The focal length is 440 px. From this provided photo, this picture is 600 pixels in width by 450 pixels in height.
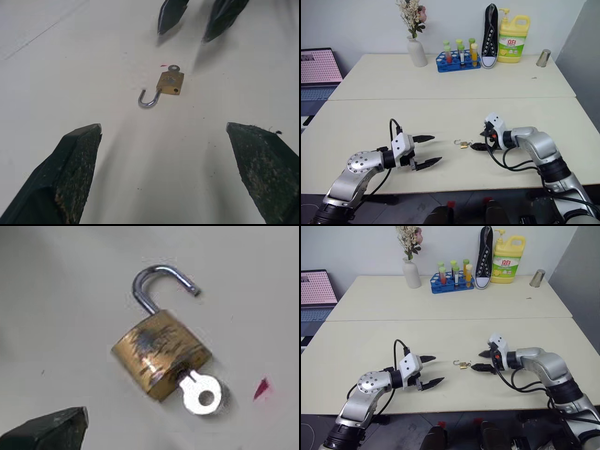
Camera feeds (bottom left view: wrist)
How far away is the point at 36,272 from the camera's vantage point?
0.646 ft

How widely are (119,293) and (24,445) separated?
105 mm

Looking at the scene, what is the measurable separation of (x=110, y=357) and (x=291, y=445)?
7.2 centimetres

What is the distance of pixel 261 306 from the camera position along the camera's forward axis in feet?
0.480

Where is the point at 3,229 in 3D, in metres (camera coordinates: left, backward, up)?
(0.070, -0.222, 0.052)

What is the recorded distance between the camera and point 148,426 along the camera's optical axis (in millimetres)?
140

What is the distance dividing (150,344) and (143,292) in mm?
28

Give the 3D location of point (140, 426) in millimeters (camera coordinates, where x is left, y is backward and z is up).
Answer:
(3, -142, -29)

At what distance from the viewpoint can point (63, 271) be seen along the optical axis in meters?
0.191

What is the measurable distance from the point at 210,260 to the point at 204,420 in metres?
0.063

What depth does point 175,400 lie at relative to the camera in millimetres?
142

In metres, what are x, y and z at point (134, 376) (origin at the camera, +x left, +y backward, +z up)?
(0.005, -0.146, -0.013)

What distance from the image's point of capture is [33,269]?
0.652 ft

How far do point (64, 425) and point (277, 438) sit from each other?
0.215ft

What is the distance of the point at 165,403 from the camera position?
0.143m

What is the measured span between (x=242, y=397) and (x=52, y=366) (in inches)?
2.90

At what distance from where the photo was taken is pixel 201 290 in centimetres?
15.9

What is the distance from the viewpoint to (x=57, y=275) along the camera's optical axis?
191 mm
